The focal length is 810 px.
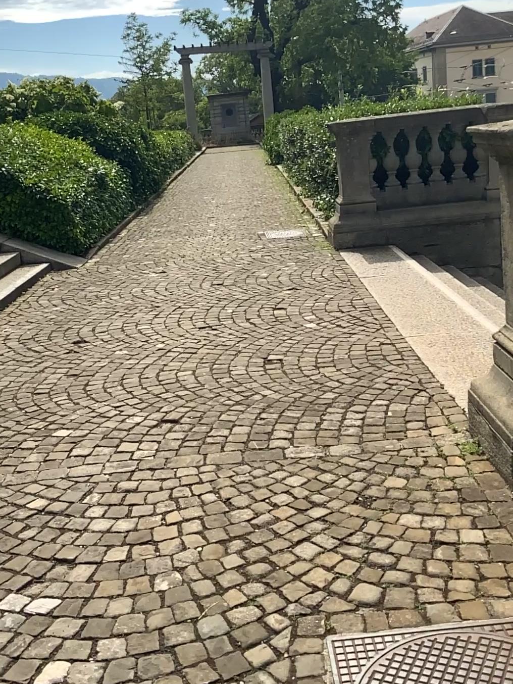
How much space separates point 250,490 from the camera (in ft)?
11.2

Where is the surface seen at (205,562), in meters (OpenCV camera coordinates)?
(-0.18, 0.77, 2.91)

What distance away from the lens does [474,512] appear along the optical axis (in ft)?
10.1

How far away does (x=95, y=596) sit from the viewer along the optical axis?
9.08ft

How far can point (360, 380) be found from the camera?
4.60 metres

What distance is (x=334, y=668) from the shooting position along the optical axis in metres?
2.26

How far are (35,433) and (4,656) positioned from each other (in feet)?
6.37

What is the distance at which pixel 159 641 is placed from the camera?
249 cm

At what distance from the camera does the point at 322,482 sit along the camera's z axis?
3.45 metres

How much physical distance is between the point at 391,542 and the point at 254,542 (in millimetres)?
491

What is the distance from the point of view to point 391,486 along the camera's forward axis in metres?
3.36

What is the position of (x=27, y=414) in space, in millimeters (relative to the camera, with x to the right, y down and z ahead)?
(-1320, 415, 4686)

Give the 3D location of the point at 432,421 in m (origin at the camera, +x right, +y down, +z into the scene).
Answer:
(0.87, 0.39, 4.01)

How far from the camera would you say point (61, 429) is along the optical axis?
171 inches
